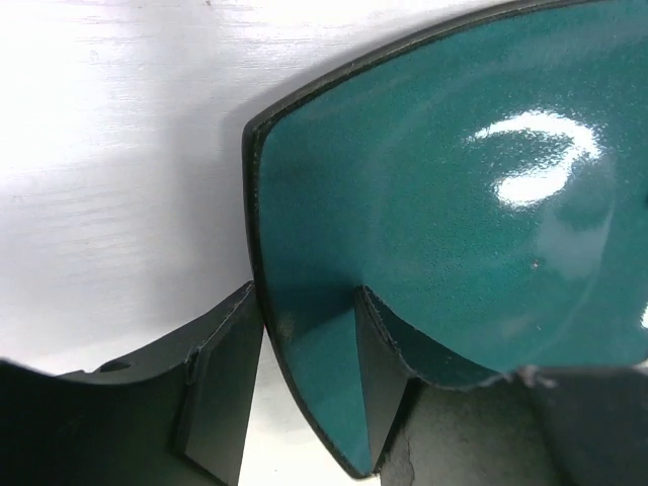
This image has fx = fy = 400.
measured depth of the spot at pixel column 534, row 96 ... 13.2 centimetres.
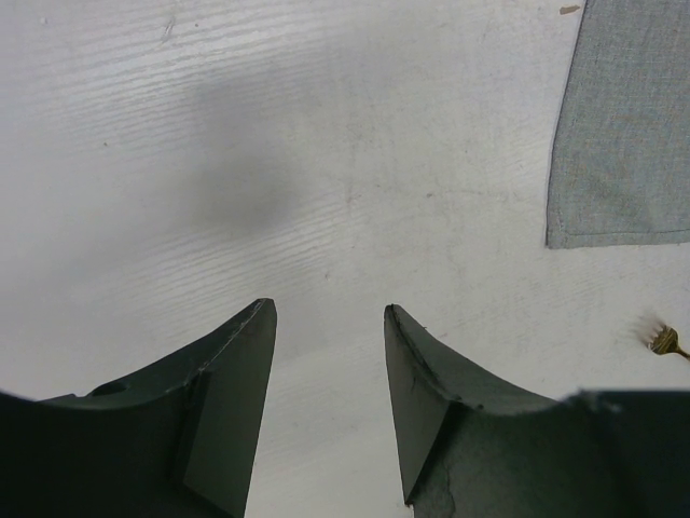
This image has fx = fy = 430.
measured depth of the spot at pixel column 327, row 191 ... 22.7 centimetres.
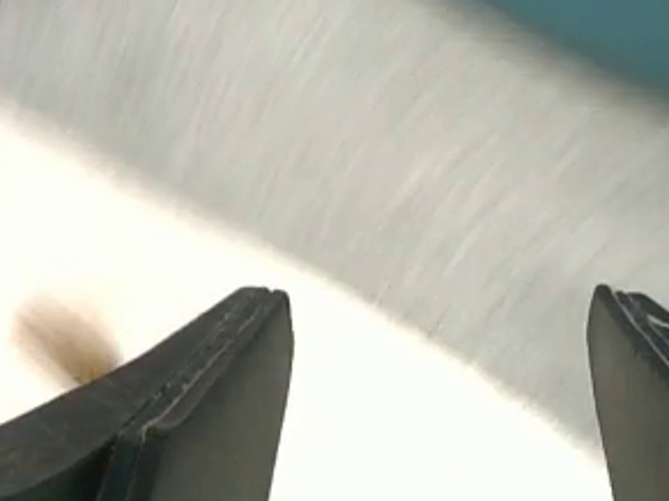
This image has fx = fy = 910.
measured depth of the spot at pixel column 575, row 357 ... 28.3 centimetres.
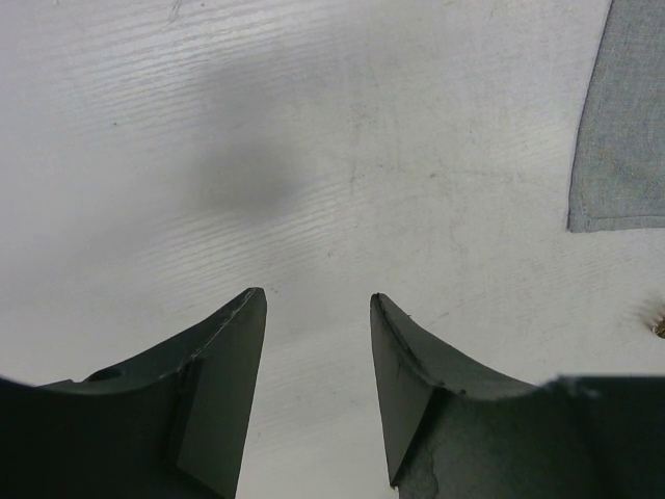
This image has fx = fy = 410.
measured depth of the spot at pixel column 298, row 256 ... 23.5 centimetres.
